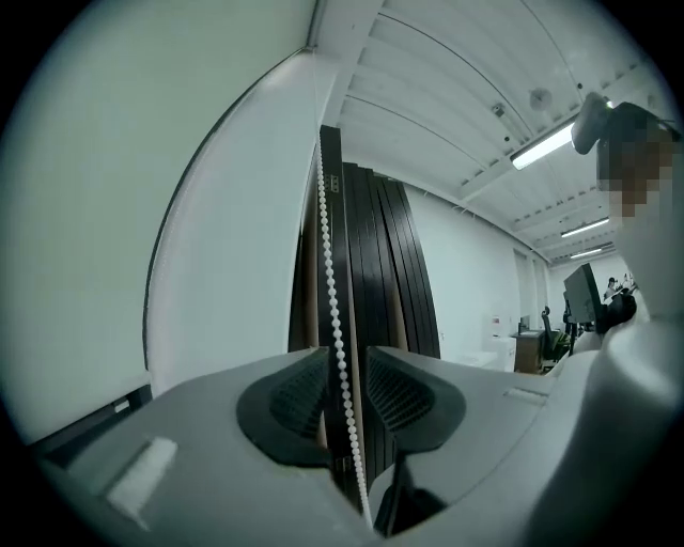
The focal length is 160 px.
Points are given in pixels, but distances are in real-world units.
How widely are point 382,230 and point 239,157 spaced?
43.3cm

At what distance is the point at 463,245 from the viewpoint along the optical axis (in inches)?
75.55

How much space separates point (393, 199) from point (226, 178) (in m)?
0.52

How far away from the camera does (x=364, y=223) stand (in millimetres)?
493

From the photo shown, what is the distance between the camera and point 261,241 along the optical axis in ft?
0.82

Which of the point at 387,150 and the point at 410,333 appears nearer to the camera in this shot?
the point at 410,333

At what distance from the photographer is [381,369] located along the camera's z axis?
0.09 metres

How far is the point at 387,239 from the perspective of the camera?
1.657ft

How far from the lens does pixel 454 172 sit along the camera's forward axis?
1.59 meters

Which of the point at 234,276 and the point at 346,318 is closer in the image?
the point at 234,276

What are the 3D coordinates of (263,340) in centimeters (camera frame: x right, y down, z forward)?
(-12.2, 10.8, 22.1)

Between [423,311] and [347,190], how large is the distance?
0.47 metres

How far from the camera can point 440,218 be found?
1.89 metres

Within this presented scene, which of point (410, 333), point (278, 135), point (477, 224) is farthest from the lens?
point (477, 224)

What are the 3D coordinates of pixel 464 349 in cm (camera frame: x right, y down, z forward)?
(144.3, 95.6, 154.3)

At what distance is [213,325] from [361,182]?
579mm

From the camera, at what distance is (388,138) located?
4.347ft

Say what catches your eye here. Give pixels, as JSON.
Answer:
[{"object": "bead chain", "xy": [331, 283]}]
